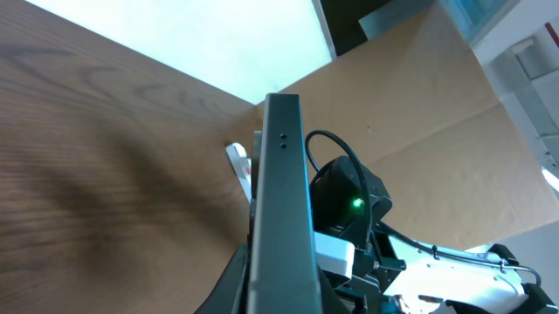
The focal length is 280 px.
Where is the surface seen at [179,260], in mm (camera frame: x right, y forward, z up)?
(-155, 428, -156)

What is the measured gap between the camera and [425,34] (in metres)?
0.987

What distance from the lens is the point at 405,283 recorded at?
0.322 metres

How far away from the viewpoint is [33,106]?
1.077 ft

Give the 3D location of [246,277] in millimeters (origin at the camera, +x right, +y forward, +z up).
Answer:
(-9, 72, -31)

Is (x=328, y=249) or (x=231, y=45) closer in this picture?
(x=328, y=249)

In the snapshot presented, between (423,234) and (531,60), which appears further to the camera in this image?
(531,60)

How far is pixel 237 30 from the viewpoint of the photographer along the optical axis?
2.219ft

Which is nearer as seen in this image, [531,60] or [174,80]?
[174,80]

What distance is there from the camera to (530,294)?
335mm

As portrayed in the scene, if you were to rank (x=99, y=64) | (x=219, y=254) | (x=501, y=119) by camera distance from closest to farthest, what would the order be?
(x=99, y=64) < (x=219, y=254) < (x=501, y=119)

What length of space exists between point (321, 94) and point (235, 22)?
0.538 metres

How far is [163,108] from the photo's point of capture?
0.575m

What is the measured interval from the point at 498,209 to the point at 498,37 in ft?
6.774

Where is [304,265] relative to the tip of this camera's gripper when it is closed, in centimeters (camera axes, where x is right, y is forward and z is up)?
(0.7, -2.6, 0.7)

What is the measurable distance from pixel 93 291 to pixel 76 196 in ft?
0.357

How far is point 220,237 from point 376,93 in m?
0.782

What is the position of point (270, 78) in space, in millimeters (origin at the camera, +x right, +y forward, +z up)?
(-41, 1015, 284)

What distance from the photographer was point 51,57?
0.380 m

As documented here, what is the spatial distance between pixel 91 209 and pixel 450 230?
3.417ft

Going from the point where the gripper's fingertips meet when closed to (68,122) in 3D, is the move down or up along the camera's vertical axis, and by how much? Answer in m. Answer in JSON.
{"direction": "up", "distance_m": 0.079}

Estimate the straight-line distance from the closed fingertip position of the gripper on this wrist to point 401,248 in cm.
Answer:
28.4

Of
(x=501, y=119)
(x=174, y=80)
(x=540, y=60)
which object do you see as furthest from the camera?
(x=540, y=60)

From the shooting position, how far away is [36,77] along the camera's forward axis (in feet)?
1.139

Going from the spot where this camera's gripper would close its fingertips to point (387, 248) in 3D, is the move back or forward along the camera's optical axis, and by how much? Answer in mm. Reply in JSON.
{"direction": "forward", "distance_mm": 234}

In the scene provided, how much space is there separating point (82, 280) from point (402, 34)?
1122mm

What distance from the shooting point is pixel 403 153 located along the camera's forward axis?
101.5 centimetres
